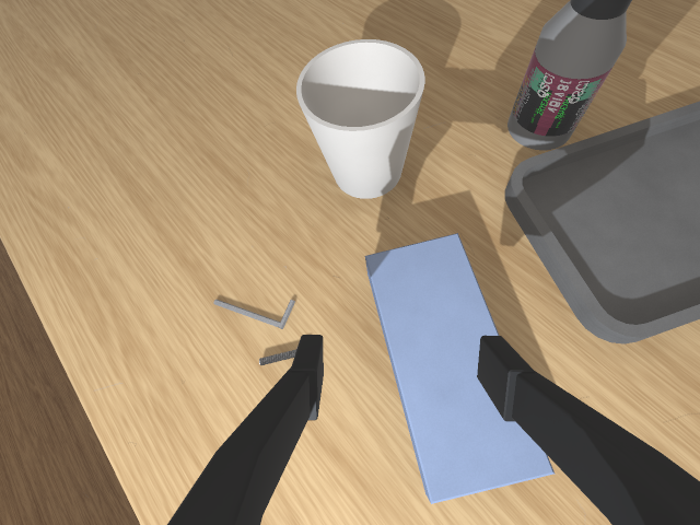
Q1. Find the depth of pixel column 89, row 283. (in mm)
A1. 276 mm.

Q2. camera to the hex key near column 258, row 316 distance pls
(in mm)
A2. 247 mm.

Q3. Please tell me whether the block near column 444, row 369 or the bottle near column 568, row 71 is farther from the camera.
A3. The bottle.

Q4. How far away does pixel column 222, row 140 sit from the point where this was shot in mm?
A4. 322 mm.

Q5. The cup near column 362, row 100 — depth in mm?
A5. 267 mm.

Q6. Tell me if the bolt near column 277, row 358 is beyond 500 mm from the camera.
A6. No.

